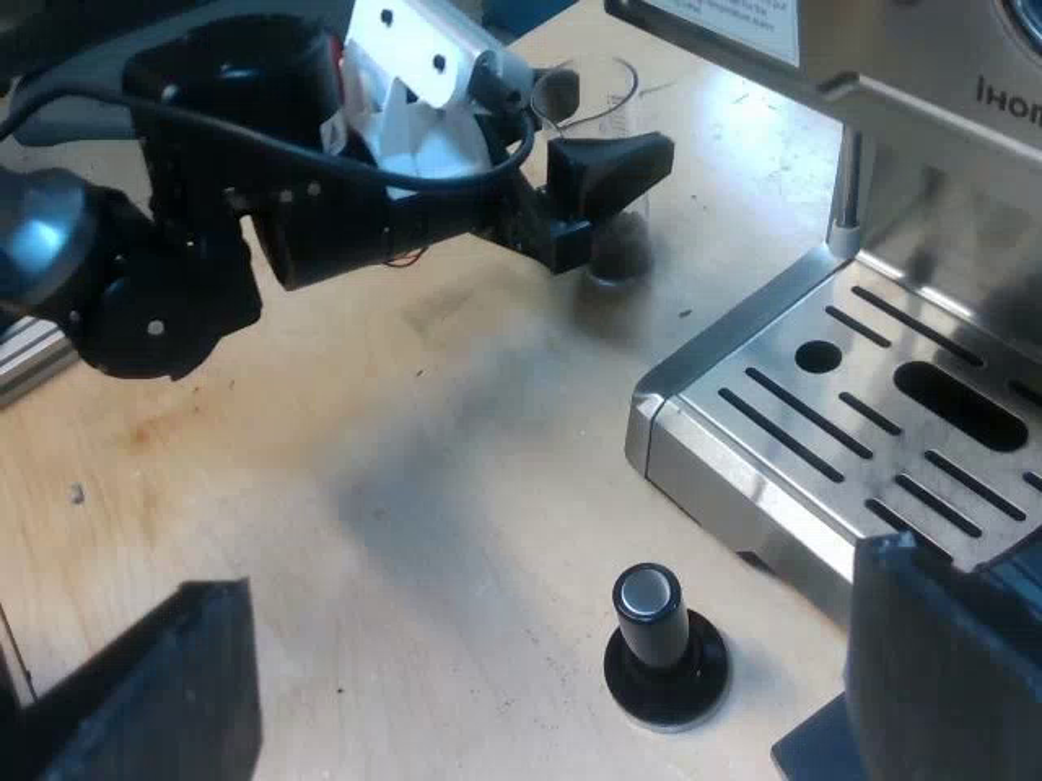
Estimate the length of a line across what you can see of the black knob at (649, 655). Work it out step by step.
Physical span ≈ 4.7 cm
Edges: (610, 687), (701, 616)
Span in the image = √((701 - 610)² + (687 - 616)²) = 115 px
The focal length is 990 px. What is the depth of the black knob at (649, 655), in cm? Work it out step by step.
Depth = focal length × physical span / span in the image = 990 × 4.7 / 115 = 40.5 cm
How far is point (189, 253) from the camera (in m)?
0.36
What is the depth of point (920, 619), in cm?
9.4
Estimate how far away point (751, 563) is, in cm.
42.8
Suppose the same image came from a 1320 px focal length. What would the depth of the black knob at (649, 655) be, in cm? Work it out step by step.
Depth = focal length × physical span / span in the image = 1320 × 4.7 / 115 = 53.9 cm
